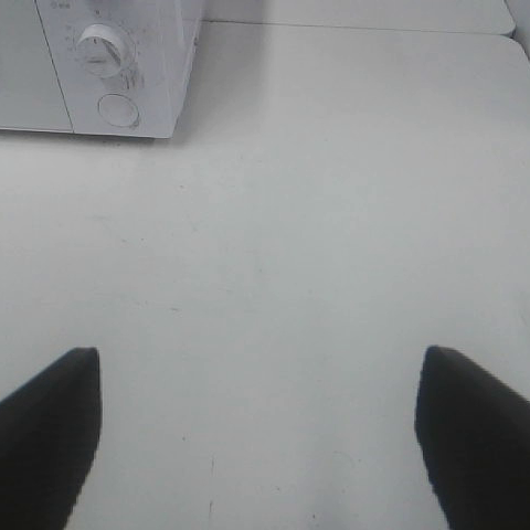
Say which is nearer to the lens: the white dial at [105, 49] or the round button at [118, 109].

white dial

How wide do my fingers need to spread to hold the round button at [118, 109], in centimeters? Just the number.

4

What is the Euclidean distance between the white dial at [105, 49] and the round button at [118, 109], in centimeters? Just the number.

7

